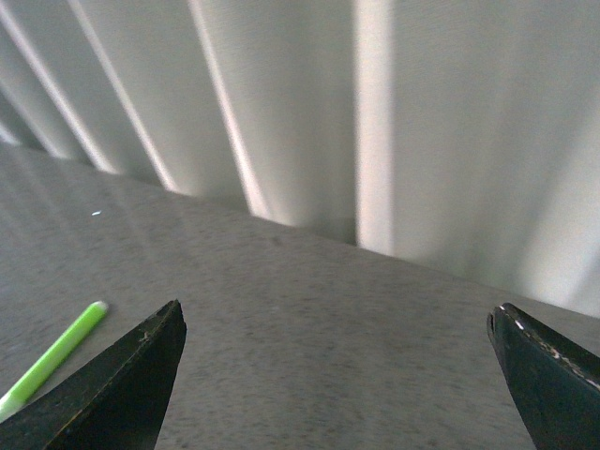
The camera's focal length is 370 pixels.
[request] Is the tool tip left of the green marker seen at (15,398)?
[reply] No.
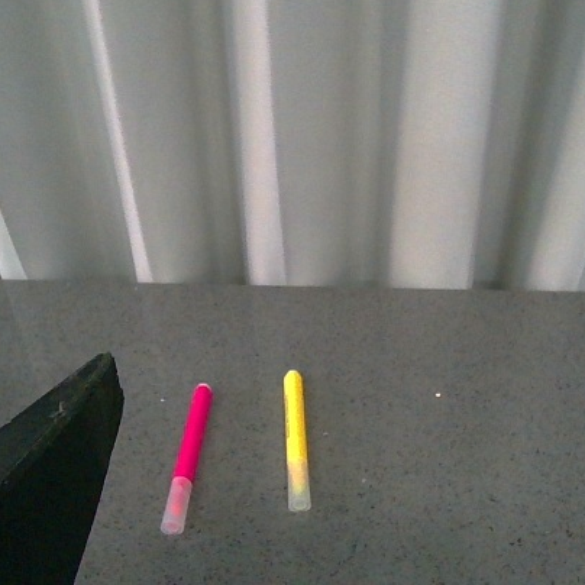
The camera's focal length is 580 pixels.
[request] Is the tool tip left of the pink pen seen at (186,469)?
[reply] No.
